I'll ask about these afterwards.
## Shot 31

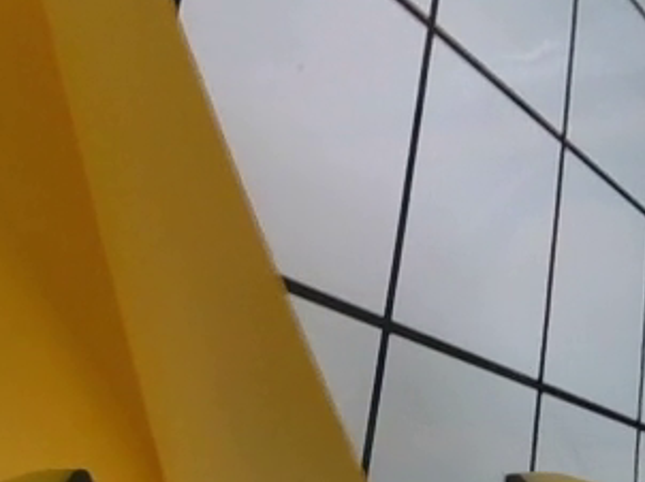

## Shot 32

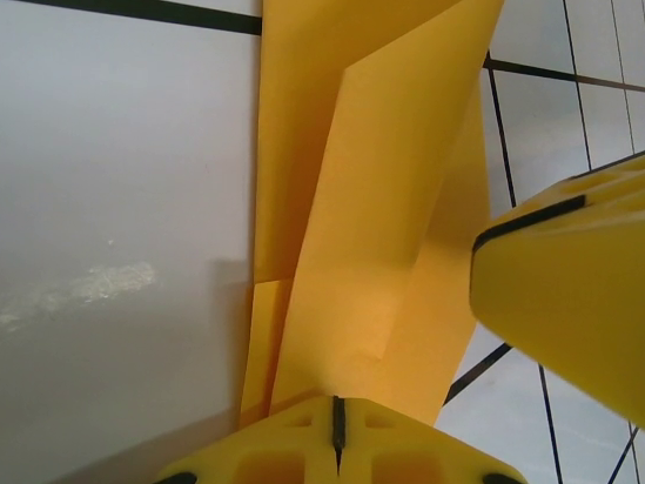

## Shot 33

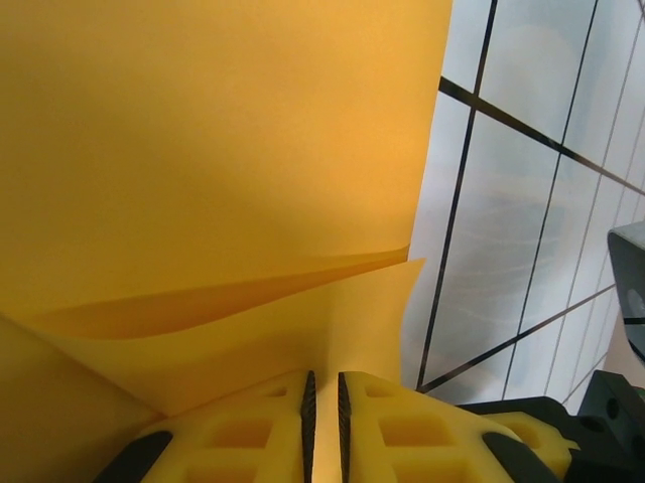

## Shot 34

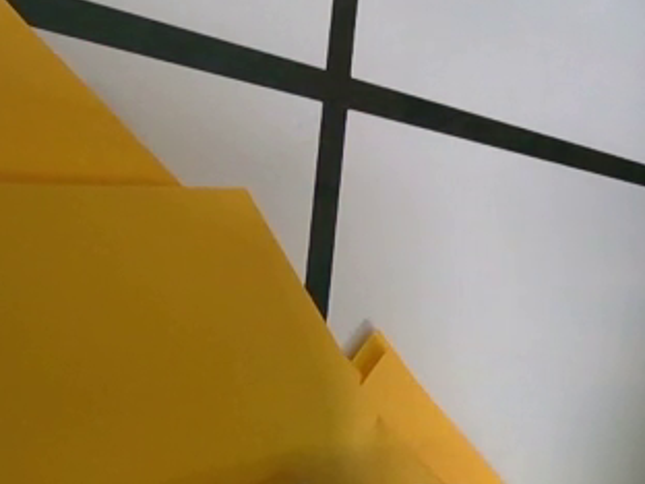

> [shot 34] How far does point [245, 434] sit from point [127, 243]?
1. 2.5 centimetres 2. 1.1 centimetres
1
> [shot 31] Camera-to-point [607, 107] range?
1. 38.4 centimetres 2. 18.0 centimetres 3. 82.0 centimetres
1
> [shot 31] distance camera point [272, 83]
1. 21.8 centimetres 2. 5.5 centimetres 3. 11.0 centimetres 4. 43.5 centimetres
1
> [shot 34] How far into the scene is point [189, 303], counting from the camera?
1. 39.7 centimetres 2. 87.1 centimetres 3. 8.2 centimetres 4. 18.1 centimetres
3
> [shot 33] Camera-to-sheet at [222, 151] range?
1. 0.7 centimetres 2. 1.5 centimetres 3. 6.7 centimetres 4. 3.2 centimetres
3
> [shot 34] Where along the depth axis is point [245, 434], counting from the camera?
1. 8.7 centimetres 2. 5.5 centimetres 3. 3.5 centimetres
1
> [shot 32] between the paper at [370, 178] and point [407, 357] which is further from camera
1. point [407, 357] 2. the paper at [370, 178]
1
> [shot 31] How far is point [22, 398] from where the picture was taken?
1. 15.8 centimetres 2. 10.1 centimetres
1
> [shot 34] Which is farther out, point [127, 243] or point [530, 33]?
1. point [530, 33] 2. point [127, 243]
1
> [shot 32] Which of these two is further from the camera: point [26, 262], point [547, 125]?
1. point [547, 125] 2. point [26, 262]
1
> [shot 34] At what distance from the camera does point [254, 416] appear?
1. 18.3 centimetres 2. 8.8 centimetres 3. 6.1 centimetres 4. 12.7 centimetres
2
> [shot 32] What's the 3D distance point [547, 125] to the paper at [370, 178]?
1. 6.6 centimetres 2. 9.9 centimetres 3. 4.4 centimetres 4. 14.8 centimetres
4
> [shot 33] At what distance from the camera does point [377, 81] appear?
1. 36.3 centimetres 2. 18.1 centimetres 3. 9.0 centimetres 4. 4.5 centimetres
3
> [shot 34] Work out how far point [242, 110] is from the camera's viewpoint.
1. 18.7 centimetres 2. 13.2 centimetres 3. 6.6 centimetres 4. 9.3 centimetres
4
